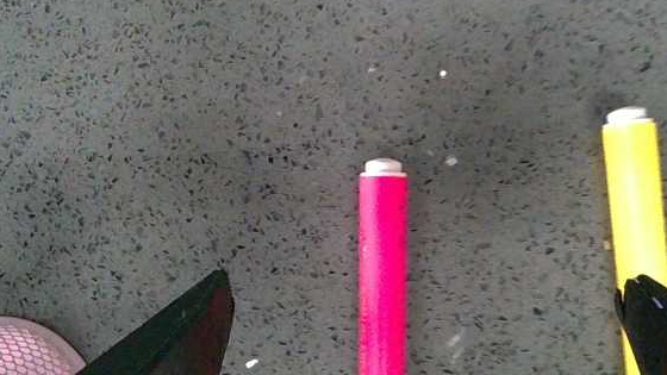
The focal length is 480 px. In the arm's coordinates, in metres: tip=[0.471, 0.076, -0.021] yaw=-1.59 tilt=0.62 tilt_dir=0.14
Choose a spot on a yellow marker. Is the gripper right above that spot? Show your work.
Yellow marker: at (631, 145)
Going straight down, the gripper lands at: (421, 262)
Offset right in the picture ≈ 0.065 m
Offset up in the picture ≈ 0.039 m
Picture right, in the arm's axes = (cos(yaw), sin(yaw)) = (cos(-1.59), sin(-1.59)) = (-0.019, -1.000)
Picture up, in the arm's axes = (-sin(yaw), cos(yaw)) = (1.000, -0.019)
Move = offset right × picture right + offset up × picture up = 0.065 × (-0.019, -1.000) + 0.039 × (1.000, -0.019) = (0.038, -0.066) m
Goal = tip + move = (0.471, 0.076) + (0.038, -0.066) = (0.509, 0.010) m
Distance to move = √(0.038² + (-0.066)²) = 0.076 m
Lined up (within 0.02 m)? 0.076 ≥ 0.02, so no
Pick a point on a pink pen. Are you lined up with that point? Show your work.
Pink pen: at (382, 181)
Going straight down, the gripper lands at: (421, 262)
Offset right in the picture ≈ -0.013 m
Offset up in the picture ≈ 0.027 m
Picture right, in the arm's axes = (cos(yaw), sin(yaw)) = (cos(-1.59), sin(-1.59)) = (-0.019, -1.000)
Picture up, in the arm's axes = (-sin(yaw), cos(yaw)) = (1.000, -0.019)
Move = offset right × picture right + offset up × picture up = -0.013 × (-0.019, -1.000) + 0.027 × (1.000, -0.019) = (0.027, 0.012) m
Goal = tip + move = (0.471, 0.076) + (0.027, 0.012) = (0.498, 0.088) m
Distance to move = √(0.027² + 0.012²) = 0.030 m
Lined up (within 0.02 m)? 0.030 ≥ 0.02, so no
